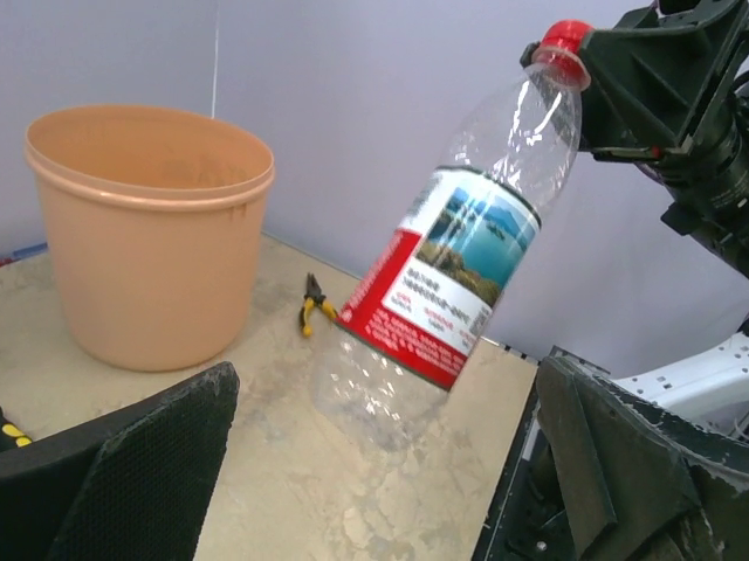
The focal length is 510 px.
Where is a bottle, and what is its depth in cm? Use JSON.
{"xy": [417, 310], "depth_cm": 21.2}
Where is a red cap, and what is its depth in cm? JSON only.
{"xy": [565, 34], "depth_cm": 25.1}
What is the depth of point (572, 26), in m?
0.252
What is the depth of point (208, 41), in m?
0.852
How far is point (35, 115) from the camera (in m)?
0.650
